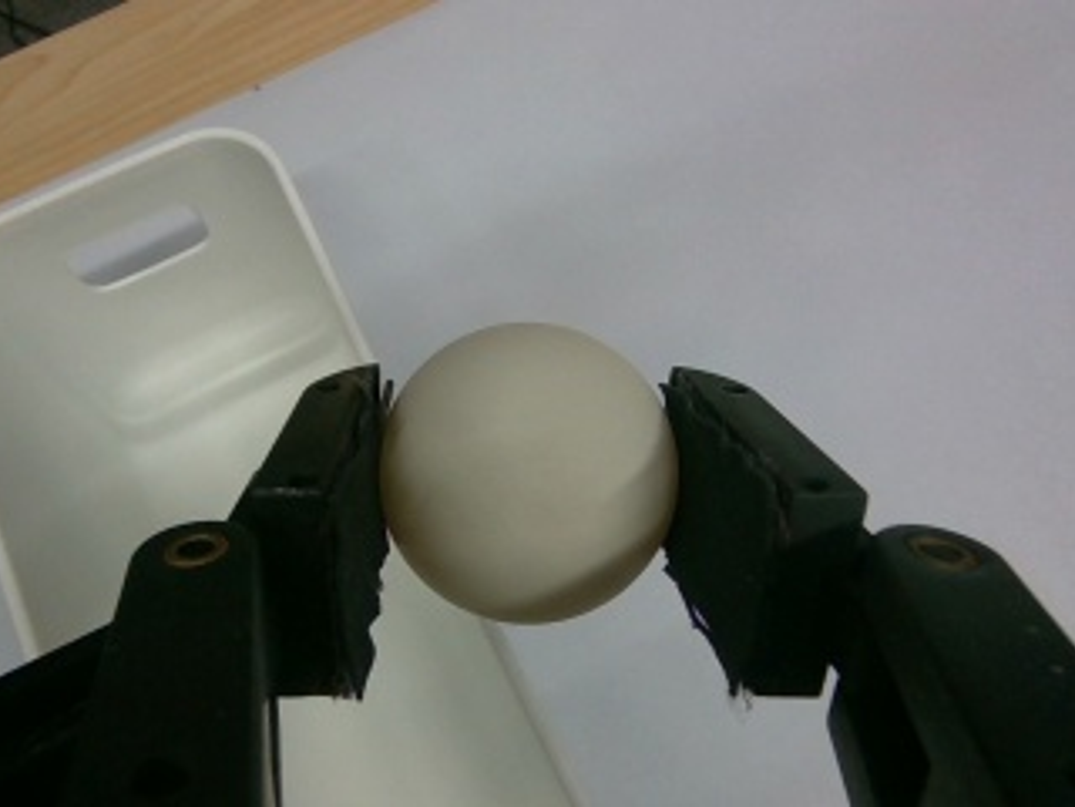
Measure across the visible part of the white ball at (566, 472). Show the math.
Physical size: about 3.8 cm
Edges: (381, 472), (676, 472)
Size in the image = 676 - 381 = 295 px
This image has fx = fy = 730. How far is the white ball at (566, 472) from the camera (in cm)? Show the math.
Distance = focal length * physical size / size in the image = 730 * 3.8 / 295 = 9.4 cm
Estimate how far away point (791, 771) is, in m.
0.225
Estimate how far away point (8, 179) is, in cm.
33.3
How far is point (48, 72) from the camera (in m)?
0.348
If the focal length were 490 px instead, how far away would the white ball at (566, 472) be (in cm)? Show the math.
Distance = focal length * physical size / size in the image = 490 * 3.8 / 295 = 6.3 cm
